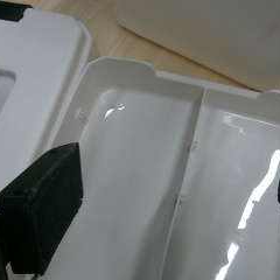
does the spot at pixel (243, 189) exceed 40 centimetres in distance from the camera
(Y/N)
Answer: N
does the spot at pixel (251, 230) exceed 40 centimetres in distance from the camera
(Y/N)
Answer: N
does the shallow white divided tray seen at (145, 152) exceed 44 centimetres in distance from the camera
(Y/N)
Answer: N
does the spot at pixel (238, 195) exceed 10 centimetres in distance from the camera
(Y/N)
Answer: Y
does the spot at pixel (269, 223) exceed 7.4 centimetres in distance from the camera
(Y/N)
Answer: Y
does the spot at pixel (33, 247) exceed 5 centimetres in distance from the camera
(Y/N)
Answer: Y
